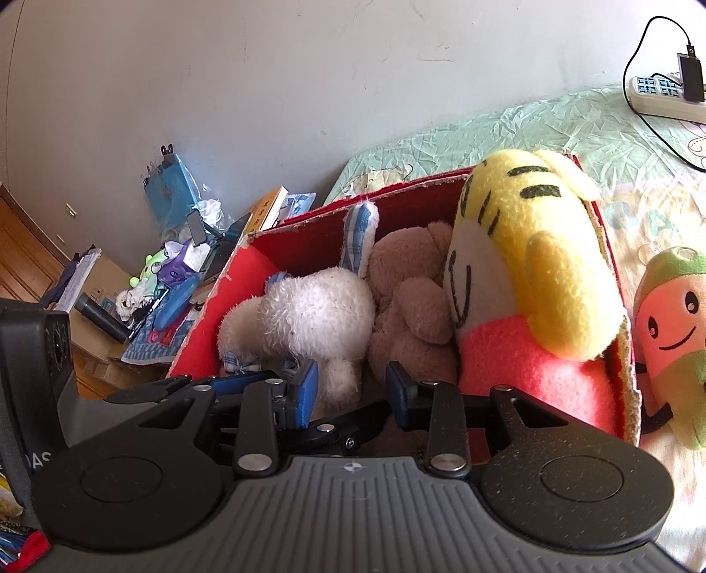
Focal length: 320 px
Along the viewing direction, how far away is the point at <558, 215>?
About 0.099 metres.
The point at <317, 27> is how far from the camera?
The camera is 0.456 metres from the point at <317, 27>.
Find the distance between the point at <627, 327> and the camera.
The point at <627, 327> sits about 0.086 metres away.
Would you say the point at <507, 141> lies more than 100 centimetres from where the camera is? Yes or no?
No.
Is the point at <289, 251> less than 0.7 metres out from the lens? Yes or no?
Yes.
